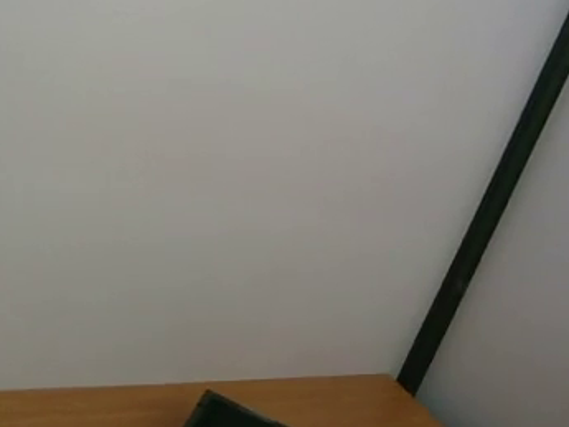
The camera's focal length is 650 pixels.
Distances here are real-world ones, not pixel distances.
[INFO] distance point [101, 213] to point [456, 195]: 0.57 metres.
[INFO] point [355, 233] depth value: 0.95 metres.
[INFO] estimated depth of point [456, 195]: 1.03 metres.
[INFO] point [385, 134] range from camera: 0.89 metres.
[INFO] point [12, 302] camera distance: 0.72 metres.
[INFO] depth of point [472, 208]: 1.07 metres.
